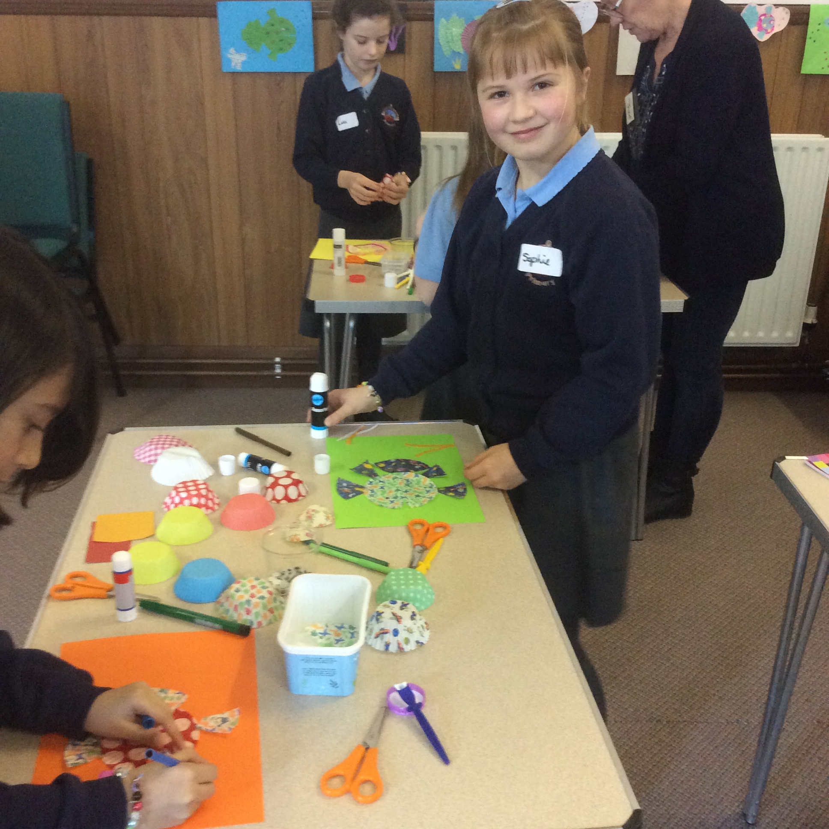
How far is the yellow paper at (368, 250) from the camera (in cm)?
260.2
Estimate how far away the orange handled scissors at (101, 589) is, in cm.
95.5
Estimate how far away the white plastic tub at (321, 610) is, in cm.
86.7
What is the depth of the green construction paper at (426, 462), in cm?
121.6
